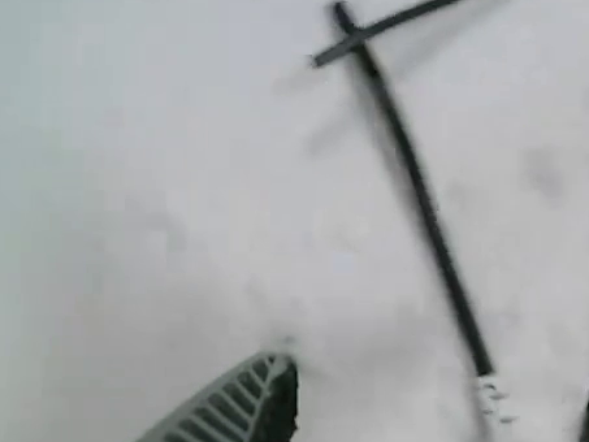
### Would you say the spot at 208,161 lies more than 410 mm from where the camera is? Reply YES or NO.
NO.

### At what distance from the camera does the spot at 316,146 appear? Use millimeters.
Approximately 182 mm.

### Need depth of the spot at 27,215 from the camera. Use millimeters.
Approximately 211 mm.

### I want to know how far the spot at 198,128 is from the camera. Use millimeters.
Approximately 193 mm.

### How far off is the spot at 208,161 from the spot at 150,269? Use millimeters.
Approximately 41 mm.

